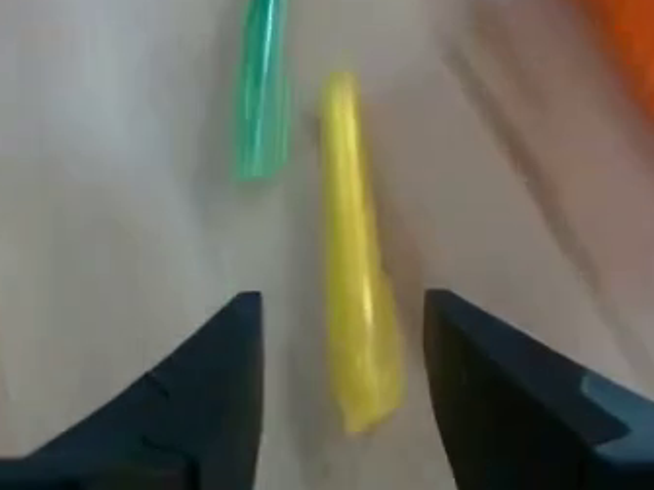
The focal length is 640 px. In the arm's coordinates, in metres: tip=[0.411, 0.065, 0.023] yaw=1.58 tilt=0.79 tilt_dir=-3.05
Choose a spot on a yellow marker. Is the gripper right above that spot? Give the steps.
Yellow marker: pixel (366, 350)
Spot straight below the gripper: (356, 358)
Gap right in the image ≈ 0.002 m
Gap up in the image ≈ 0.002 m
Image right, in the arm's axes = (cos(yaw), sin(yaw)) = (cos(1.58), sin(1.58)) = (-0.009, 1.000)
Image up, in the arm's axes = (-sin(yaw), cos(yaw)) = (-1.000, -0.009)
Move = gap right * image right + gap up * image up = 0.002 * (-0.009, 1.000) + 0.002 * (-1.000, -0.009) = (-0.002, 0.002) m
New position = tip + move = (0.411, 0.065) + (-0.002, 0.002) = (0.409, 0.067) m
Distance to move = sqrt((-0.002)^2 + 0.002^2) = 0.003 m
Lined up (within 0.02 m)? 0.003 < 0.02, so yes
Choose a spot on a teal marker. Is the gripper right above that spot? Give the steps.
Teal marker: pixel (262, 75)
Spot straight below the gripper: (356, 358)
Gap right in the image ≈ -0.021 m
Gap up in the image ≈ 0.074 m
Image right, in the arm's axes = (cos(yaw), sin(yaw)) = (cos(1.58), sin(1.58)) = (-0.009, 1.000)
Image up, in the arm's axes = (-sin(yaw), cos(yaw)) = (-1.000, -0.009)
Move = gap right * image right + gap up * image up = -0.021 * (-0.009, 1.000) + 0.074 * (-1.000, -0.009) = (-0.074, -0.022) m
New position = tip + move = (0.411, 0.065) + (-0.074, -0.022) = (0.337, 0.043) m
Distance to move = sqrt((-0.074)^2 + (-0.022)^2) = 0.077 m
Lined up (within 0.02 m)? 0.077 >= 0.02, so no
